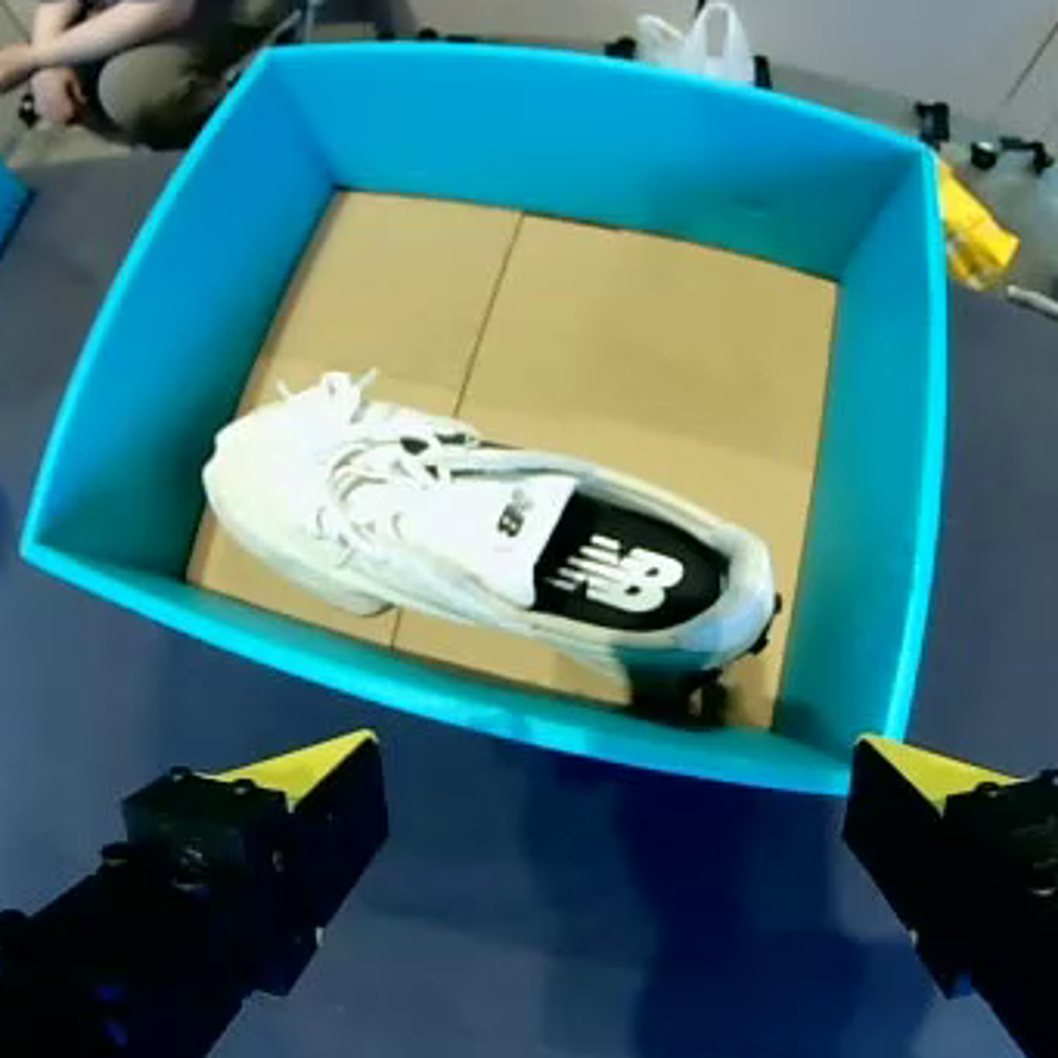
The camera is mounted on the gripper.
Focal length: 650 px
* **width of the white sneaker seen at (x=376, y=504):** 0.07 metres
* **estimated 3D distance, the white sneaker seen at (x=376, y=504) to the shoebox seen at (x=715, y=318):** 0.23 metres
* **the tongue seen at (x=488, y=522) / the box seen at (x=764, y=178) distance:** 0.24 metres
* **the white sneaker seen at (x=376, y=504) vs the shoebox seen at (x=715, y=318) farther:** the shoebox
